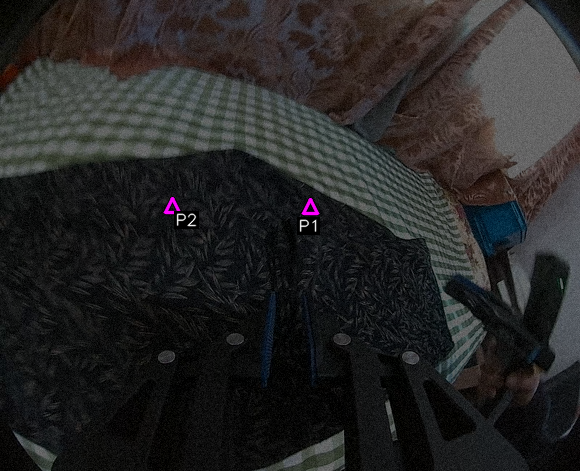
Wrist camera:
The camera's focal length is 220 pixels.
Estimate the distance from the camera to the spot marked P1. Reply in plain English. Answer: Estimated at 212 millimeters.
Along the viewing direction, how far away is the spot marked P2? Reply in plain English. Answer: Its depth is about 145 millimeters.
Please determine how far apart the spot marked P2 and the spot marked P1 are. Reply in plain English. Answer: About 125 millimeters, straight-line.
